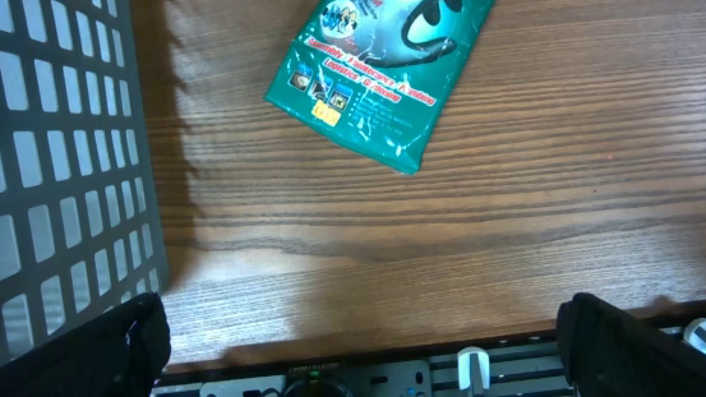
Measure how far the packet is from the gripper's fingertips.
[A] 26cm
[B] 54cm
A
